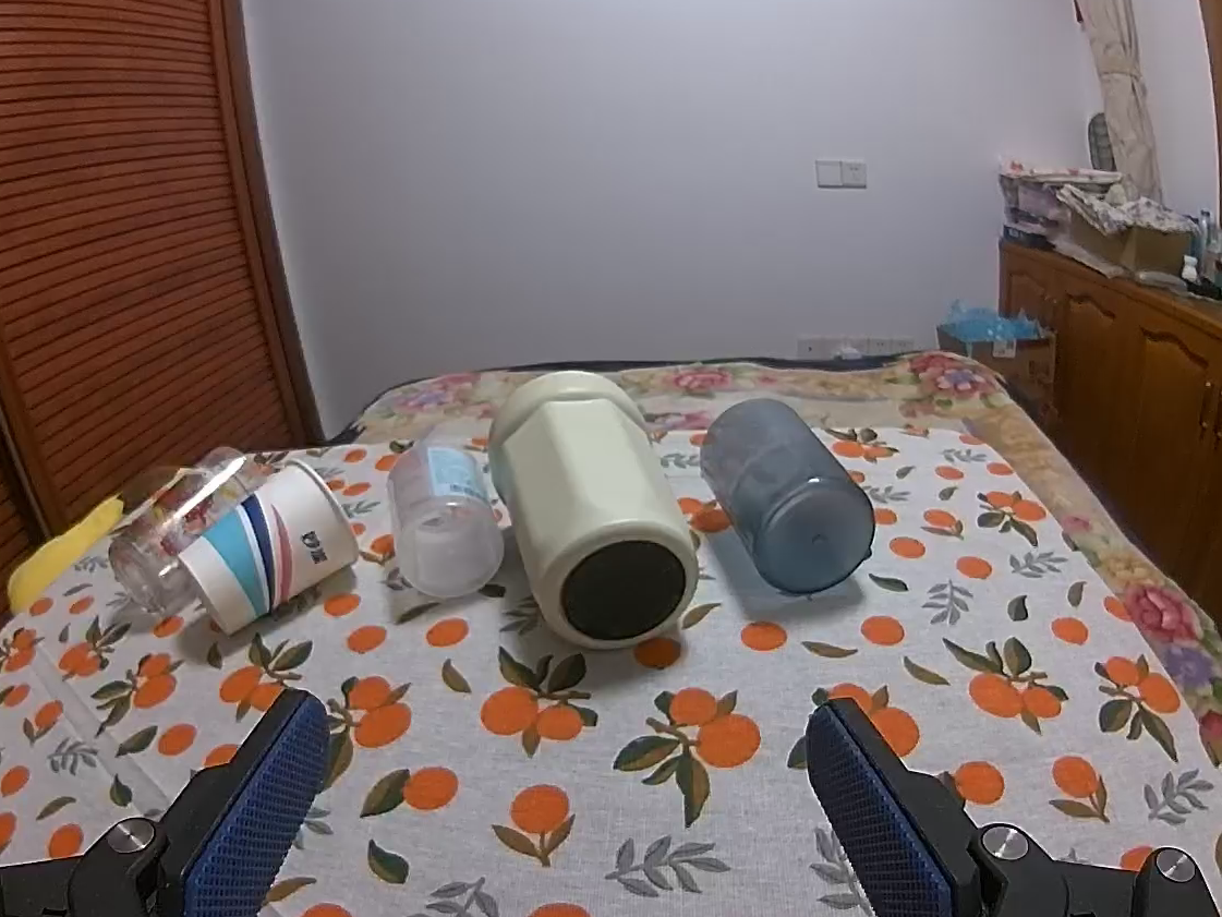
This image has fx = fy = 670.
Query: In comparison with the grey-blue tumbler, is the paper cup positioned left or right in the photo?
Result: Left.
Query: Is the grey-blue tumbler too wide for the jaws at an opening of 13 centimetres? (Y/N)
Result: N.
